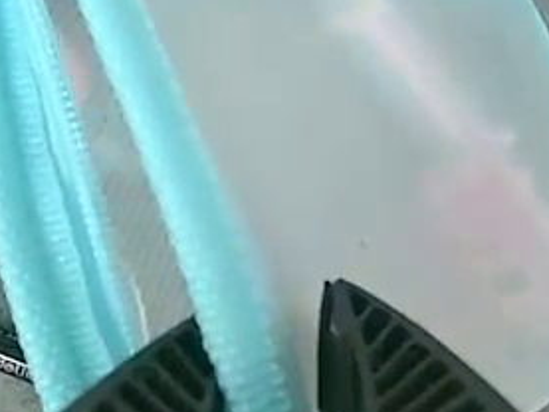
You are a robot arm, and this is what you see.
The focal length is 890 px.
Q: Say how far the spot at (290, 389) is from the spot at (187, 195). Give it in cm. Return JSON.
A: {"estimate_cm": 2.9}
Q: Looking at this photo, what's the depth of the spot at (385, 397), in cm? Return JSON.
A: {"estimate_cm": 10.8}
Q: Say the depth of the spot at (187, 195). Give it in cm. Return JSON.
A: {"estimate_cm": 11.9}
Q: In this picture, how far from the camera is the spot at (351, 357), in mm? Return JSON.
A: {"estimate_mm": 119}
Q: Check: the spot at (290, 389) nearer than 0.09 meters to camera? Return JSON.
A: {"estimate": false}
